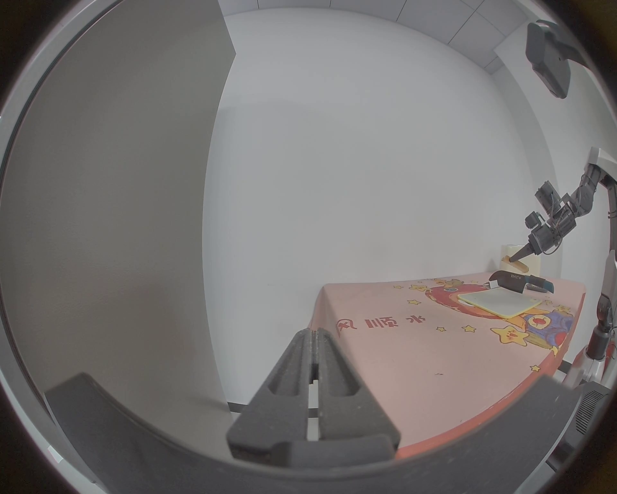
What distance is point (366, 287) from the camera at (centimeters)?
around 56.9 centimeters
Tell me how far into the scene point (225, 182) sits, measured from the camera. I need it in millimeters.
around 611 millimeters
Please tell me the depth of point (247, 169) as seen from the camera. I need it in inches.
around 24.1 inches
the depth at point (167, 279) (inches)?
around 11.4 inches
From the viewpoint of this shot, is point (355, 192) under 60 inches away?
yes
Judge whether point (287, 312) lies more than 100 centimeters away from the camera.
no
